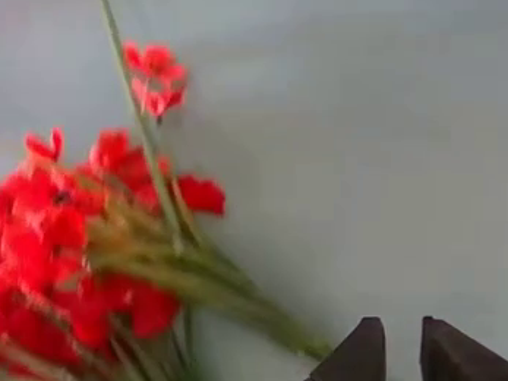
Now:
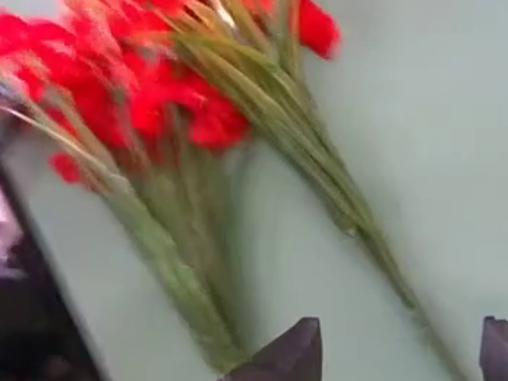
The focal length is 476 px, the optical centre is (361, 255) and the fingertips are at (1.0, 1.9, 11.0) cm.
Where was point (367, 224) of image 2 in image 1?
[313, 342]
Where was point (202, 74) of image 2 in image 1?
[124, 278]
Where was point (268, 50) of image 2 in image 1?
[172, 235]
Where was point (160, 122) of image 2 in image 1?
[103, 330]
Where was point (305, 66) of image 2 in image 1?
[205, 230]
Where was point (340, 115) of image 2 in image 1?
[254, 259]
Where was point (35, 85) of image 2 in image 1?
out of view
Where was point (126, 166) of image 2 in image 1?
[88, 378]
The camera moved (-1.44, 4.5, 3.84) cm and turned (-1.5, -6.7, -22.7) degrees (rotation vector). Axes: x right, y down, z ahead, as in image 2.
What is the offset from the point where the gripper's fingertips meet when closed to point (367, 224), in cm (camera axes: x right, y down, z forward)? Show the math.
Same point in image 1: (313, 342)
Lens distortion: small
With the camera's turn undone = (313, 342) rotated by (1.5, 6.7, 22.7) degrees = (340, 315)
Shift in y = 315 - 224 = 91 px
Pixels from centre = 315 - 255 = 60 px
Depth = (focal length · move down - pixels from centre · move ahead) / shift = (476 · 4.5 - 60 · 3.84) / 91 = (2142 - 230.4) / 91 = 1911.6 / 91 = 21.0 cm
Right of the camera = (x - centre x) · depth / focal length = (367 - 361) · 21.0 / 476 = 0.3 cm
Down from the camera = (y - centre y) · depth / focal length = (224 - 255) · 21.0 / 476 = -1.4 cm
From the fingertips = (right, down, depth) - fingertips = (0.3, -1.4, 21.0) - (1.0, 1.9, 11.0) = (-0.7, -3.3, 10.0) cm
Would the fingertips close on that exact spot? no
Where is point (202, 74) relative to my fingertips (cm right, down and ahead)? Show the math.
Same point in image 1: (124, 278)
Lens distortion: small
With the camera's turn undone = (124, 278) rotated by (1.5, 6.7, 22.7) degrees = (200, 187)
Shift in y = 187 - 74 = 113 px
Pixels from centre = 187 - 255 = -68 px
Depth = (focal length · move down - pixels from centre · move ahead) / shift = (476 · 4.5 - (-68) · 3.84) / 113 = (2142 - (-261.12)) / 113 = 2403.12 / 113 = 21.3 cm
Right of the camera = (x - centre x) · depth / focal length = (202 - 361) · 21.3 / 476 = -7.1 cm
Down from the camera = (y - centre y) · depth / focal length = (74 - 255) · 21.3 / 476 = -8.1 cm
From the fingertips = (right, down, depth) - fingertips = (-7.1, -8.1, 21.3) - (1.0, 1.9, 11.0) = (-8.1, -10.0, 10.3) cm
Would the fingertips close on that exact spot? no
